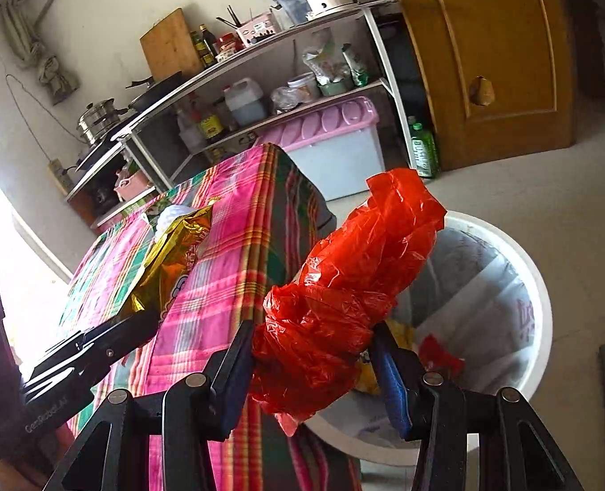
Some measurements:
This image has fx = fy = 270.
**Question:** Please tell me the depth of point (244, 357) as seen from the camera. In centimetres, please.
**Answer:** Seen from the camera, point (244, 357) lies at a depth of 9.3 centimetres.

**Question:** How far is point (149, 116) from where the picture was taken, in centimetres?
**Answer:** The camera sees point (149, 116) at a depth of 91.7 centimetres.

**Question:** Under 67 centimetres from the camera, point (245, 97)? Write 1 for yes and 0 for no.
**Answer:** 0

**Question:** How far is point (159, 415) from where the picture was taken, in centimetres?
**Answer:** Point (159, 415) appears at a camera distance of 6.3 centimetres.

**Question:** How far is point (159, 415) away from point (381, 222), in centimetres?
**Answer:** Going straight from point (159, 415) to point (381, 222) covers 10.3 centimetres.

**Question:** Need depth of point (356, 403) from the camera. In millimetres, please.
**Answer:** The depth of point (356, 403) is 245 millimetres.

